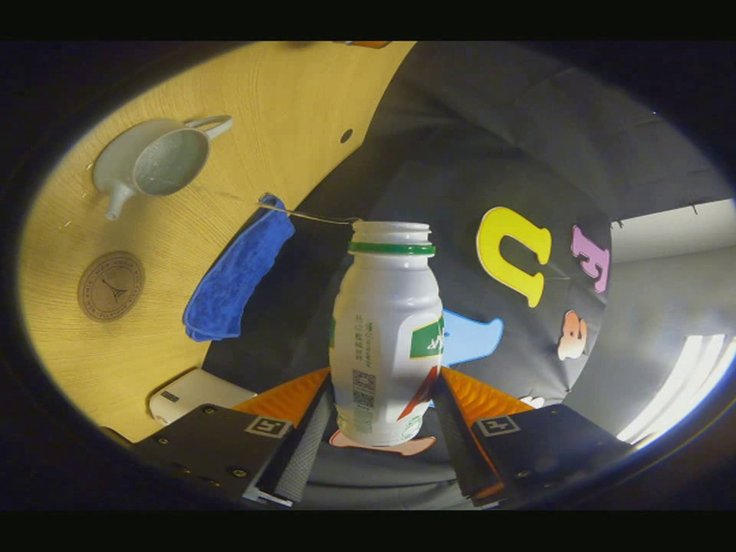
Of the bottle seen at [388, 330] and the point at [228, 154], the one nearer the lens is the bottle seen at [388, 330].
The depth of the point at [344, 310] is 4.3 inches.
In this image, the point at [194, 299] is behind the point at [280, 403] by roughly 7.9 inches.
